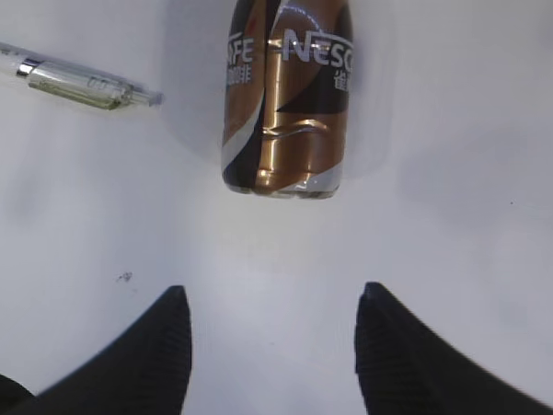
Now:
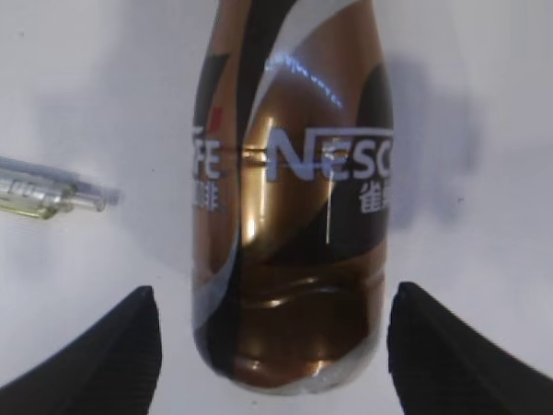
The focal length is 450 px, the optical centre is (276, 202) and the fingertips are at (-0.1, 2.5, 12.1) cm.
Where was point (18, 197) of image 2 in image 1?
[94, 90]
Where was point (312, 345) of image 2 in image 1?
[305, 162]
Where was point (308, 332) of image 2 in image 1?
[303, 154]
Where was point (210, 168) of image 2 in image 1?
[246, 56]
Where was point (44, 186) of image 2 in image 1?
[112, 84]
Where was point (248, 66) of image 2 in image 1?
out of view
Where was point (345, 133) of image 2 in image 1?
[327, 37]
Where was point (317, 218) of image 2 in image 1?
[310, 85]
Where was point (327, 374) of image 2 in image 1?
[312, 182]
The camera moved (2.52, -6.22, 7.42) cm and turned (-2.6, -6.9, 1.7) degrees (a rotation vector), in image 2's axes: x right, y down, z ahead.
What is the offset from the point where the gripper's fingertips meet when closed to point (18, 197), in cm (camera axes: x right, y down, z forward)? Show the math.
In image 1: (94, 90)
Lens distortion: small
Without the rotation = (94, 90) rotated by (2.6, 6.9, -1.7) degrees = (149, 78)
Disparity in x = 149 - 18 = 131 px
Pixels from centre = 149 - 276 = -127 px
Depth = (focal length × move right - pixels from centre × move ahead) / disparity = (450 × 2.52 - (-127) × 7.42) / 131 = (1134 - (-942.34)) / 131 = 2076.34 / 131 = 15.8 cm
Right of the camera ≈ -8.9 cm
Down from the camera ≈ -0.2 cm
Offset = (right, down, depth) - fingertips = (-8.9, -0.2, 15.8) - (-0.1, 2.5, 12.1) = (-8.8, -2.7, 3.7) cm
If I closed now, would that point be between the fingertips? no
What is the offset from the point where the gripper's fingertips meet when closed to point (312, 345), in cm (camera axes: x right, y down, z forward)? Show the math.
In image 1: (305, 162)
Lens distortion: small
Without the rotation = (305, 162) rotated by (2.6, 6.9, -1.7) degrees = (359, 139)
Disparity in y = 139 - 345 = -206 px
Pixels from centre = 139 - 202 = -63 px
Depth = (focal length × move down - pixels from centre × move ahead) / disparity = (450 × (-6.22) - (-63) × 7.42) / (-206) = (-2799 - (-467.46)) / (-206) = -2331.54 / (-206) = 11.3 cm
Right of the camera = (x - centre x) × depth / focal length = (312 - 276) × 11.3 / 450 = 0.9 cm
Down from the camera = (y - centre y) × depth / focal length = (345 - 202) × 11.3 / 450 = 3.6 cm
Offset = (right, down, depth) - fingertips = (0.9, 3.6, 11.3) - (-0.1, 2.5, 12.1) = (1.0, 1.1, -0.8) cm
If I closed now, would that point be between the fingertips? yes
